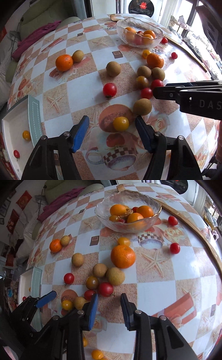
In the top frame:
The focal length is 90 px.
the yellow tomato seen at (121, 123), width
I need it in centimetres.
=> 2.2 centimetres
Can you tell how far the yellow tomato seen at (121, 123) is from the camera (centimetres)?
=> 10.4 centimetres
